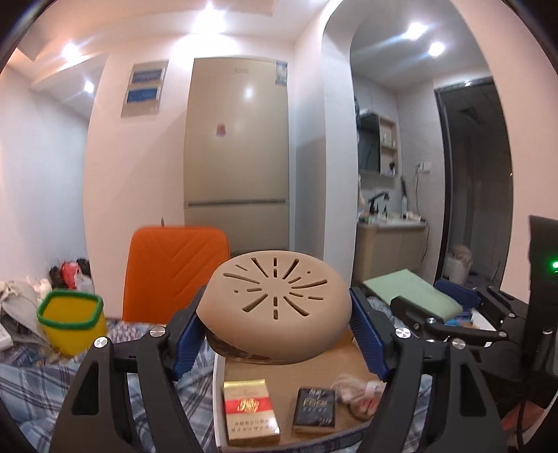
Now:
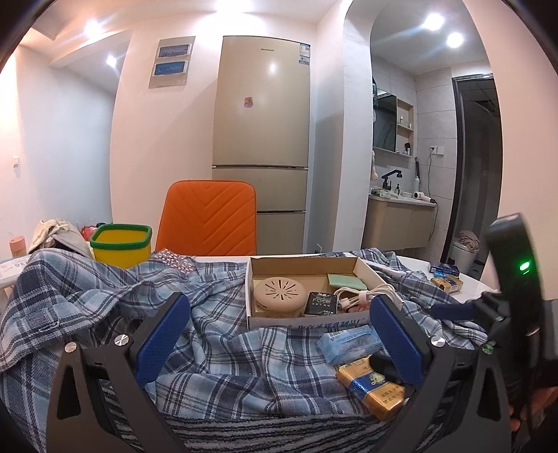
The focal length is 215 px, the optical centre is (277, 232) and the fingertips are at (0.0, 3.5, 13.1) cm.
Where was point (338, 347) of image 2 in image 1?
out of view
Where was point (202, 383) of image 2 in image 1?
out of view
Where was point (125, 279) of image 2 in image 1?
[69, 383]
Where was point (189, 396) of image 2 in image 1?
out of view
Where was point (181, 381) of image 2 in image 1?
out of view
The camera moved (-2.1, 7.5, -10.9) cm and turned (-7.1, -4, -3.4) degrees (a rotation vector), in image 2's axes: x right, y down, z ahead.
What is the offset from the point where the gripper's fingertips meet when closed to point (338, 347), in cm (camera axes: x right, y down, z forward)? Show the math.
Match in image 1: out of view, so can't triangulate
Depth by eye: about 22.6 cm
Right of the camera: about 7.3 cm
Down from the camera: about 13.9 cm
From the fingertips = (right, down, depth) - fingertips = (7.3, 13.9, 22.6) - (0.0, 3.5, 13.1) = (7.3, 10.4, 9.5) cm
Would the fingertips close on that exact spot? no
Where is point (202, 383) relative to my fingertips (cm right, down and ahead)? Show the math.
Match in image 1: out of view, so can't triangulate
Depth by eye: about 16.4 cm
Right of the camera: about -7.5 cm
Down from the camera: about 15.0 cm
From the fingertips = (right, down, depth) - fingertips = (-7.5, 15.0, 16.4) - (0.0, 3.5, 13.1) = (-7.5, 11.5, 3.3) cm
Would the fingertips close on that exact spot? no
